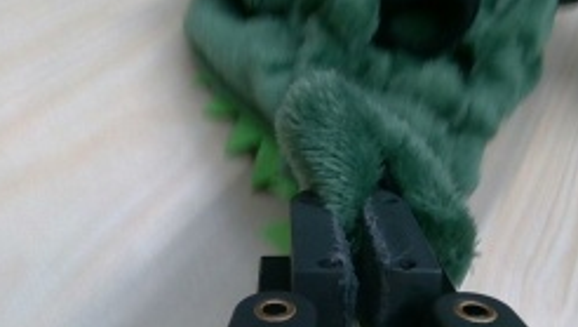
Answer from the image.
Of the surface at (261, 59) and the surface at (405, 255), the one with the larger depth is the surface at (261, 59).
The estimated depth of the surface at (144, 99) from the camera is 22.2 centimetres.
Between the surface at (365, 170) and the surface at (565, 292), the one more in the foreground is the surface at (365, 170).
